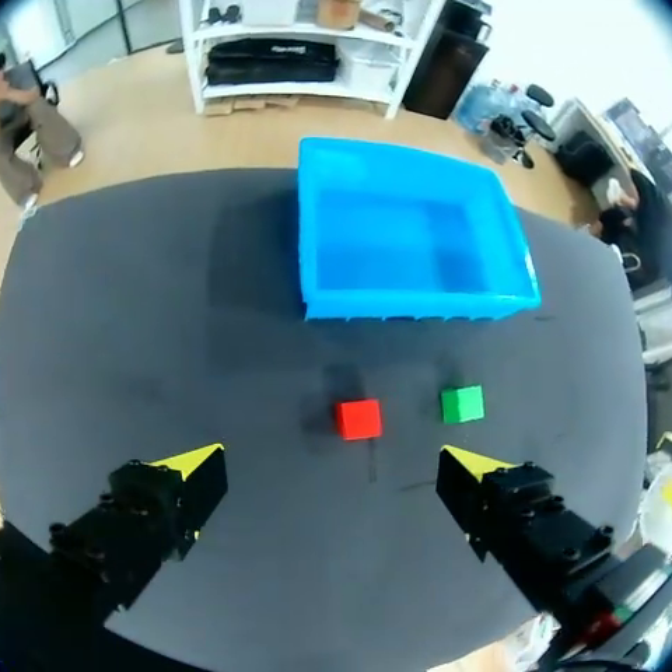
> Quick check: is the red cube at pixel (360,420) more than 2 cm wide?
[1] No
[2] Yes
[2] Yes
> What horizontal direction, left or right, takes the green cube at pixel (462,402) to the red cube at pixel (360,420) in this picture?
[1] left
[2] right
[1] left
> Ignoring horizontal offset, is the blue plastic box at pixel (412,231) down or up from the red cube at pixel (360,420) in the frame?
[1] up
[2] down
[1] up
> Where the green cube at pixel (462,402) currently is, that's where the blue plastic box at pixel (412,231) should go; what's the move in the camera's left/right, up/down and forward/back directions?
[1] 2.8 cm to the right, 17.4 cm up and 5.8 cm back
[2] 2.8 cm to the right, 17.4 cm down and 5.8 cm back
[3] 2.8 cm to the left, 17.4 cm up and 5.8 cm back
[4] 2.8 cm to the left, 17.4 cm down and 5.8 cm back
[2] 2.8 cm to the right, 17.4 cm down and 5.8 cm back
